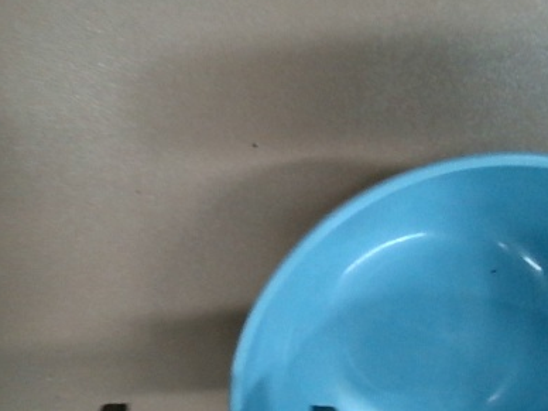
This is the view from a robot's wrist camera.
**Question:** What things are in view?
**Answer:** A blue bowl on a plain greyish-beige surface, with small dark tips at the bottom edge that are probably the gripper's.

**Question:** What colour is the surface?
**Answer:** Greyish beige

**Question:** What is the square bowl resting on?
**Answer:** The bowl is round, not square, and it rests on a plain greyish-beige surface.

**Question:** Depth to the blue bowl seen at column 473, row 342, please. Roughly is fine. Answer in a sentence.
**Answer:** It's 0.19m away.

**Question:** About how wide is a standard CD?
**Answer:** A standard CD is about 12 centimetres across.

